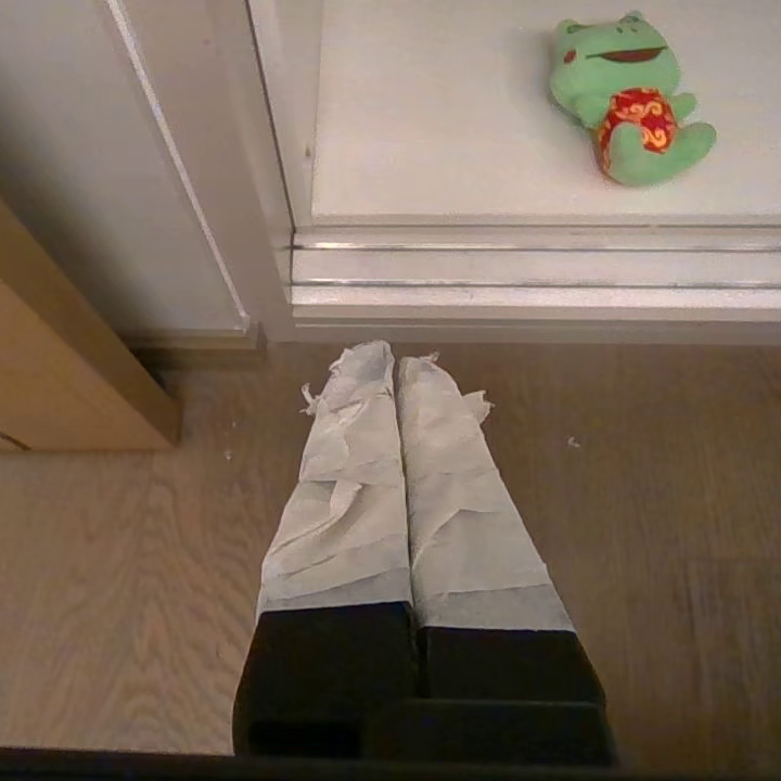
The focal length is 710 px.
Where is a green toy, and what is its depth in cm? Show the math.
Location: (616, 74)
Edge pixels: (579, 120), (678, 66)
Size in the image = √((678 - 579)² + (120 - 66)²) = 113 px
True size ≈ 10.8 cm
Distance = focal length × true size / size in the image = 710 × 10.8 / 113 = 67.9 cm
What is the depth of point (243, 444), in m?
0.73
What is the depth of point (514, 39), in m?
0.77
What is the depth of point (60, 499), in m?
0.72
